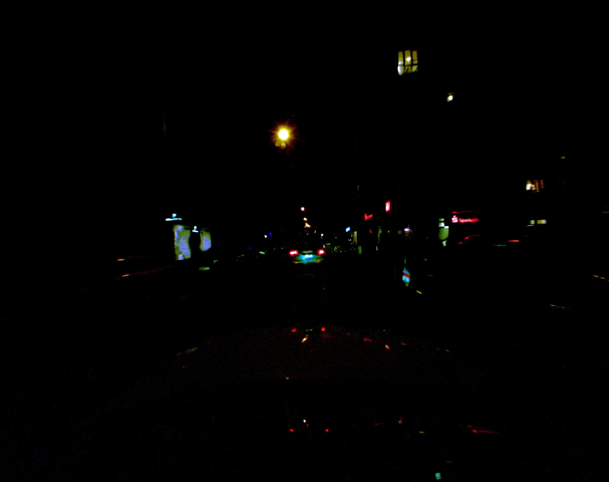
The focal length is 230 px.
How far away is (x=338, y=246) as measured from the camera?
26.3m

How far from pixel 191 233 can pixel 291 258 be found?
10.1m

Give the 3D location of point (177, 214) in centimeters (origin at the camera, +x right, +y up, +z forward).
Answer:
(-830, 158, 1442)

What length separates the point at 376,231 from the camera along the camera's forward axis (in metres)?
30.3

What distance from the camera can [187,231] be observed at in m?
17.4

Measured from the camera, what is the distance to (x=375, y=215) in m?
24.3

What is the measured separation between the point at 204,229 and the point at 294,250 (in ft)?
41.4

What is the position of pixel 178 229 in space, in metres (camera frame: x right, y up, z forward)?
(-9.89, 0.76, 17.30)

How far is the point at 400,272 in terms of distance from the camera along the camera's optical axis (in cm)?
528

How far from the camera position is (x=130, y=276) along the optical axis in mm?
5691

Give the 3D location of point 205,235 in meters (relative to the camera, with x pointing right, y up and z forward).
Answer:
(-9.49, 0.40, 21.01)

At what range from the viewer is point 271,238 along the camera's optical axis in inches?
2043

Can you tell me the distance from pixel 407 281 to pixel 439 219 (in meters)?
23.4

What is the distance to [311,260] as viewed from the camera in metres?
11.7

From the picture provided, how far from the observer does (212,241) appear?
21.3 metres

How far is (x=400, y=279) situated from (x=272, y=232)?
51.4 meters

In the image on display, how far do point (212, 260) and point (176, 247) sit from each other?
7.47 meters
